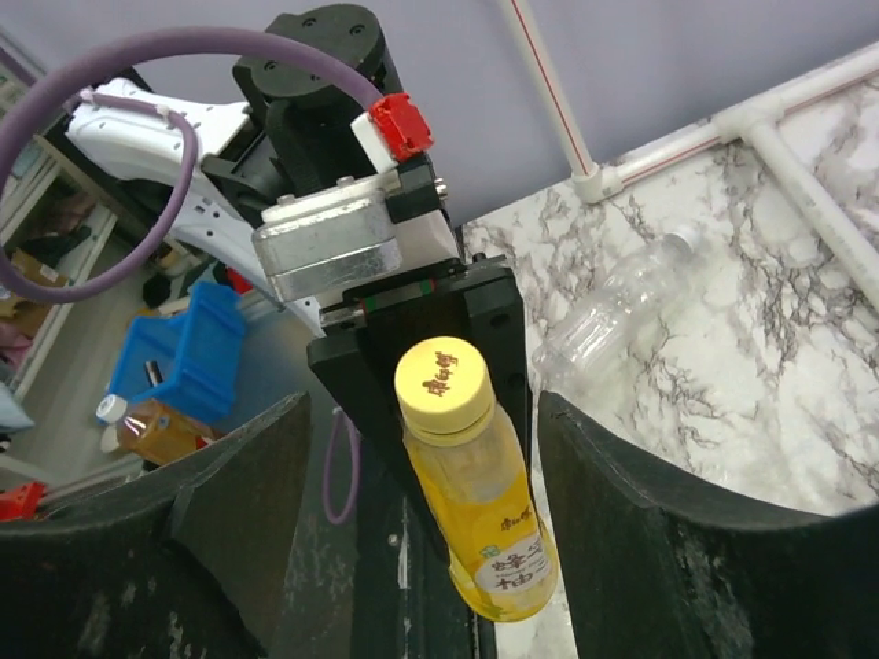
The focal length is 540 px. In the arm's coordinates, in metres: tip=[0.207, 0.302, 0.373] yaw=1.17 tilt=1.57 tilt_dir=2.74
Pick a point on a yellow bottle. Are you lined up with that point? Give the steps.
Yellow bottle: pixel (459, 438)
Going straight down, the gripper lands at: (468, 449)
Offset right in the picture ≈ -0.002 m
Offset up in the picture ≈ 0.003 m
Picture right, in the arm's axes = (cos(yaw), sin(yaw)) = (cos(1.17), sin(1.17)) = (0.390, 0.921)
Picture up, in the arm's axes = (-sin(yaw), cos(yaw)) = (-0.921, 0.390)
Move = offset right * picture right + offset up * picture up = -0.002 * (0.390, 0.921) + 0.003 * (-0.921, 0.390) = (-0.004, -0.001) m
New position = tip + move = (0.207, 0.302) + (-0.004, -0.001) = (0.203, 0.301) m
Distance to move = sqrt((-0.004)^2 + (-0.001)^2) = 0.004 m
Lined up (within 0.02 m)? 0.004 < 0.02, so yes
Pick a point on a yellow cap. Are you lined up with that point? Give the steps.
Yellow cap: pixel (441, 378)
Going straight down, the gripper lands at: (468, 449)
Offset right in the picture ≈ 0.000 m
Offset up in the picture ≈ 0.015 m
Picture right, in the arm's axes = (cos(yaw), sin(yaw)) = (cos(1.17), sin(1.17)) = (0.390, 0.921)
Picture up, in the arm's axes = (-sin(yaw), cos(yaw)) = (-0.921, 0.390)
Move = offset right * picture right + offset up * picture up = 0.000 * (0.390, 0.921) + 0.015 * (-0.921, 0.390) = (-0.014, 0.006) m
New position = tip + move = (0.207, 0.302) + (-0.014, 0.006) = (0.193, 0.308) m
Distance to move = sqrt((-0.014)^2 + 0.006^2) = 0.015 m
Lined up (within 0.02 m)? 0.015 < 0.02, so yes
